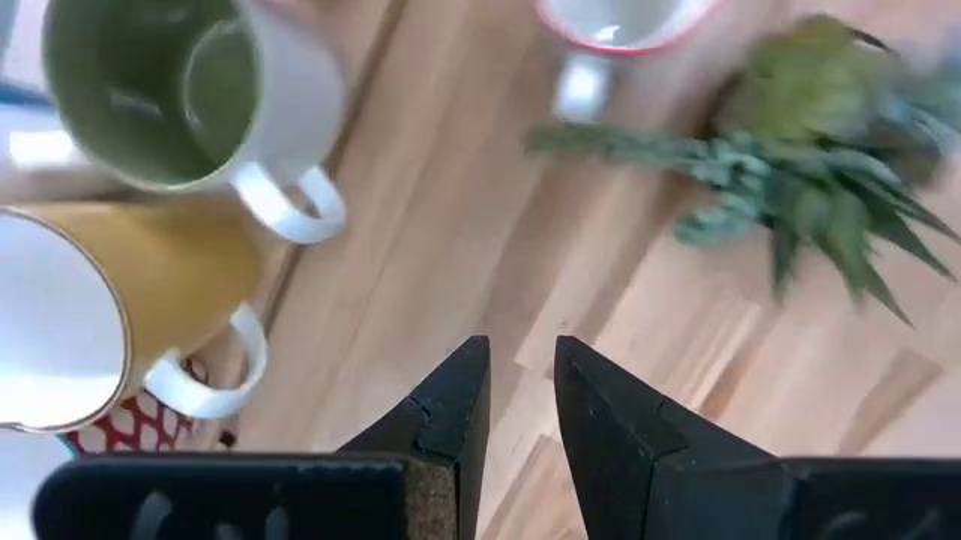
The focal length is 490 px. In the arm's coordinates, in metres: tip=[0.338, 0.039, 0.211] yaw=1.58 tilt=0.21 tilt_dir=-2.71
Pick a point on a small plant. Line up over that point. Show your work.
Small plant: at (835, 126)
Where the gripper would land: (529, 251)
Offset right in the picture ≈ 0.142 m
Offset up in the picture ≈ 0.068 m
Picture right, in the arm's axes = (cos(yaw), sin(yaw)) = (cos(1.58), sin(1.58)) = (-0.009, 1.000)
Picture up, in the arm's axes = (-sin(yaw), cos(yaw)) = (-1.000, -0.009)
Move = offset right × picture right + offset up × picture up = 0.142 × (-0.009, 1.000) + 0.068 × (-1.000, -0.009) = (-0.069, 0.141) m
Goal = tip + move = (0.338, 0.039) + (-0.069, 0.141) = (0.269, 0.180) m
Distance to move = √((-0.069)² + 0.141²) = 0.157 m
Already lined up (within 0.02 m)? 0.157 ≥ 0.02, so no
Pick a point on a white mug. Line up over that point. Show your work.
White mug: at (221, 119)
Where the gripper would land: (529, 251)
Offset right in the picture ≈ -0.178 m
Offset up in the picture ≈ 0.083 m
Picture right, in the arm's axes = (cos(yaw), sin(yaw)) = (cos(1.58), sin(1.58)) = (-0.009, 1.000)
Picture up, in the arm's axes = (-sin(yaw), cos(yaw)) = (-1.000, -0.009)
Move = offset right × picture right + offset up × picture up = -0.178 × (-0.009, 1.000) + 0.083 × (-1.000, -0.009) = (-0.081, -0.179) m
Goal = tip + move = (0.338, 0.039) + (-0.081, -0.179) = (0.257, -0.140) m
Distance to move = √((-0.081)² + (-0.179)²) = 0.196 m
Already lined up (within 0.02 m)? 0.196 ≥ 0.02, so no
